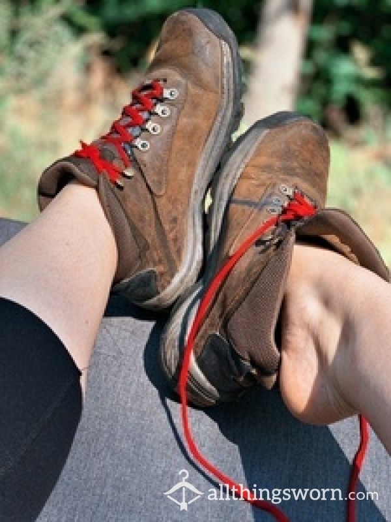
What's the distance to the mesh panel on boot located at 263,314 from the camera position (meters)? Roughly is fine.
approximately 1.03 meters
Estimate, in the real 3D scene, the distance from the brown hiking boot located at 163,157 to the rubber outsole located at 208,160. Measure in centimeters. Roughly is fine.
approximately 5 centimeters
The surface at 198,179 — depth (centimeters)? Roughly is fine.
approximately 119 centimeters
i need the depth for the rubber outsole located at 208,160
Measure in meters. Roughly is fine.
approximately 1.20 meters
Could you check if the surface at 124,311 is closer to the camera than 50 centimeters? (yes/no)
no
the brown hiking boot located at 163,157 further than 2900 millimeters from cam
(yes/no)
no
